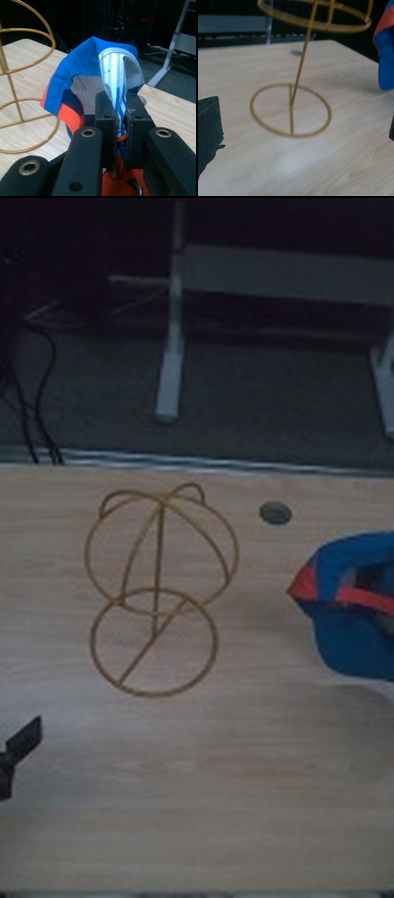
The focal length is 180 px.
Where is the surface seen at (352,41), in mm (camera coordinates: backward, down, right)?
(-1782, -565, 563)

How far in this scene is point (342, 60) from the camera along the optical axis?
0.603 metres

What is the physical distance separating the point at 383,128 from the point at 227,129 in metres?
0.291

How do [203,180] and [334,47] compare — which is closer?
[203,180]

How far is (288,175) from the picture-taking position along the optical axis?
9.30 inches

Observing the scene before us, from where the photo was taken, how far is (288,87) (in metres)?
0.410

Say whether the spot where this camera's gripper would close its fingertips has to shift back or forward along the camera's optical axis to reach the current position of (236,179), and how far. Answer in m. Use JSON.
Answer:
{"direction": "forward", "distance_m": 0.106}

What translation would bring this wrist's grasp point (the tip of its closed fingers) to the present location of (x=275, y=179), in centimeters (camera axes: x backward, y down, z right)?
(-11.4, 9.9, -3.2)

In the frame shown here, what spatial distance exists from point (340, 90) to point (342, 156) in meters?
0.200

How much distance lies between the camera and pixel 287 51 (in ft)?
1.913

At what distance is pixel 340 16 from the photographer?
4.918 ft

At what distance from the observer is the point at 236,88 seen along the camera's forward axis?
374 mm

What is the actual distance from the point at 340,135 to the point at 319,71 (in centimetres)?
23.9

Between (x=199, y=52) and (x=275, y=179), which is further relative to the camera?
(x=199, y=52)

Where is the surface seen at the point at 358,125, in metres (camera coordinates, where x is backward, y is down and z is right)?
(-0.347, 0.053, 0.120)

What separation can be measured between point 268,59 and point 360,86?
266 mm

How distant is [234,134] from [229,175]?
6.9cm

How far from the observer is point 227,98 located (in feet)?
1.123

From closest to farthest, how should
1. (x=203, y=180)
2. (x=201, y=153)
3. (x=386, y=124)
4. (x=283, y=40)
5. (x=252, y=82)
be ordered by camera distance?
(x=201, y=153) → (x=203, y=180) → (x=386, y=124) → (x=252, y=82) → (x=283, y=40)

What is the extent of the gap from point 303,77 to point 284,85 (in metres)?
0.071

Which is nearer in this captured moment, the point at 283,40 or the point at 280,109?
the point at 280,109

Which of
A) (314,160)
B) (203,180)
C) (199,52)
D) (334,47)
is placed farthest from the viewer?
(334,47)

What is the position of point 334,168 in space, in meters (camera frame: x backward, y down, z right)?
(-0.258, 0.102, 0.055)

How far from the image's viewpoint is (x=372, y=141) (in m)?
0.317

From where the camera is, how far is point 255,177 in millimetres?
226

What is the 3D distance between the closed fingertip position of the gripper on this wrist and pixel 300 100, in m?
0.263

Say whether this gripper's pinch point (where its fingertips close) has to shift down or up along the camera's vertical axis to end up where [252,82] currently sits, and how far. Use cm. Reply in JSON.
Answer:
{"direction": "up", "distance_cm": 4.2}
